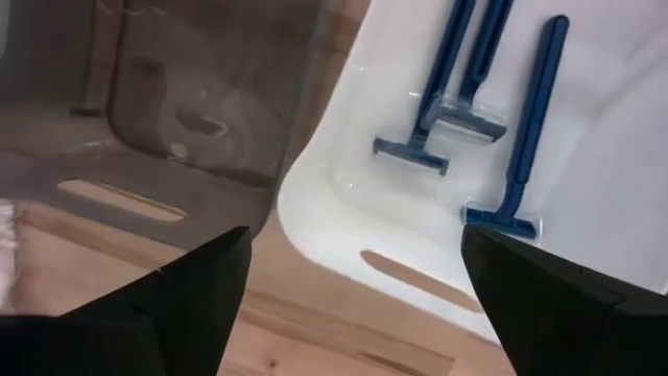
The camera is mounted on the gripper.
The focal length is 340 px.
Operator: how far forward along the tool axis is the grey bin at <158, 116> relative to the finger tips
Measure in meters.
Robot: 0.113 m
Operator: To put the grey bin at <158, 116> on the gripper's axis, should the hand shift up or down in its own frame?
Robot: up
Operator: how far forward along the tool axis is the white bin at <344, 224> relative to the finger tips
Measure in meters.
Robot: 0.088 m
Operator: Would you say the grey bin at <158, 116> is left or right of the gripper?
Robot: left
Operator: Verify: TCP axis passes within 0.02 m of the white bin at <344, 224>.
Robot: no
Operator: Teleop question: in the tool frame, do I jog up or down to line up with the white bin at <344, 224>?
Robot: down
